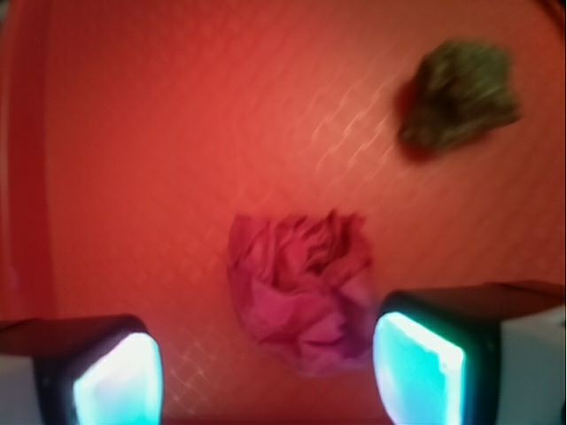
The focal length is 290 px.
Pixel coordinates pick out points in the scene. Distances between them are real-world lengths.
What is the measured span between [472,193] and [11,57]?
200mm

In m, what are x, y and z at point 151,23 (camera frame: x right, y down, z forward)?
(-0.048, -0.080, 0.115)

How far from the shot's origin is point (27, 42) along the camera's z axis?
0.12m

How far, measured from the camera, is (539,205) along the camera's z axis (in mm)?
103

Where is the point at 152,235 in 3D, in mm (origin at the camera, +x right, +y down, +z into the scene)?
(-47, 7, 117)

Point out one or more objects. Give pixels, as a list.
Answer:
- red paper (301, 297)

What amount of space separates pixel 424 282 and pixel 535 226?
4.9cm

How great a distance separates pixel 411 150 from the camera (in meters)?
0.11

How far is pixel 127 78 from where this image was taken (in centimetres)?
11.6

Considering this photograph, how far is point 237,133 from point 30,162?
0.300 feet

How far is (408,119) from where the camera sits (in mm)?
105

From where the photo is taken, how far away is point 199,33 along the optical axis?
113 millimetres

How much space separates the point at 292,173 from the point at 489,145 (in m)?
0.07

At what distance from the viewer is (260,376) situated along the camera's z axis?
0.375ft

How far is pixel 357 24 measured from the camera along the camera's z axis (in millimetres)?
107
